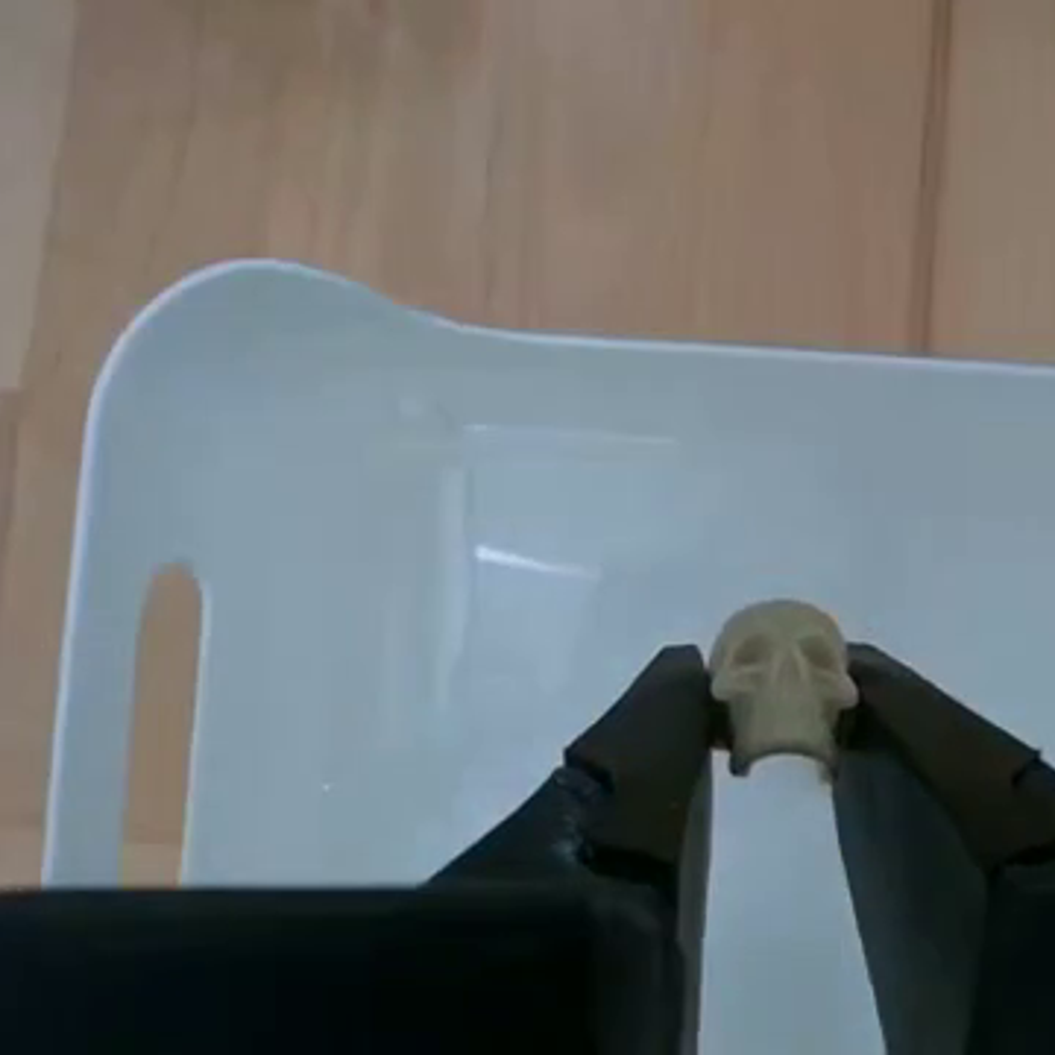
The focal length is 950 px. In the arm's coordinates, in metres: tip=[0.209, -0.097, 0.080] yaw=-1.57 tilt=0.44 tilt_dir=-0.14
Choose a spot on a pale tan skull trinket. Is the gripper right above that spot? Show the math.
Pale tan skull trinket: at (775, 675)
Going straight down, the gripper lands at: (746, 703)
Error right in the image ≈ 0.001 m
Error up in the image ≈ 0.004 m
Image right, in the arm's axes = (cos(yaw), sin(yaw)) = (cos(-1.57), sin(-1.57)) = (0.001, -1.000)
Image up, in the arm's axes = (-sin(yaw), cos(yaw)) = (1.000, 0.001)
Move = error right × image right + error up × image up = 0.001 × (0.001, -1.000) + 0.004 × (1.000, 0.001) = (0.004, -0.001) m
Goal = tip + move = (0.209, -0.097) + (0.004, -0.001) = (0.213, -0.098) m
Length of the move = √(0.004² + (-0.001)²) = 0.004 m
Lined up (within 0.02 m)? 0.004 < 0.02, so yes
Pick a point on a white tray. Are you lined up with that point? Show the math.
White tray: at (347, 587)
Going straight down, the gripper lands at: (746, 703)
Error right in the image ≈ -0.069 m
Error up in the image ≈ 0.017 m
Image right, in the arm's axes = (cos(yaw), sin(yaw)) = (cos(-1.57), sin(-1.57)) = (0.001, -1.000)
Image up, in the arm's axes = (-sin(yaw), cos(yaw)) = (1.000, 0.001)
Move = error right × image right + error up × image up = -0.069 × (0.001, -1.000) + 0.017 × (1.000, 0.001) = (0.017, 0.069) m
Goal = tip + move = (0.209, -0.097) + (0.017, 0.069) = (0.226, -0.028) m
Length of the move = √(0.017² + 0.069²) = 0.071 m
Lined up (within 0.02 m)? 0.071 ≥ 0.02, so no
